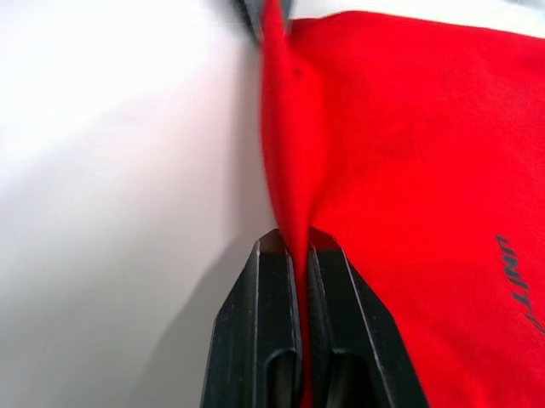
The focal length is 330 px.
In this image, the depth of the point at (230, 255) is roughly 10.0 cm.
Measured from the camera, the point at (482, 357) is 9.0 cm away.
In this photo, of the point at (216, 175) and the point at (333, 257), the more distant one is the point at (216, 175).
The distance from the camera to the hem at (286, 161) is 9.9 cm.
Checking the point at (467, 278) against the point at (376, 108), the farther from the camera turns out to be the point at (376, 108).
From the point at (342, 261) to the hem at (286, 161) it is 3.8 cm.
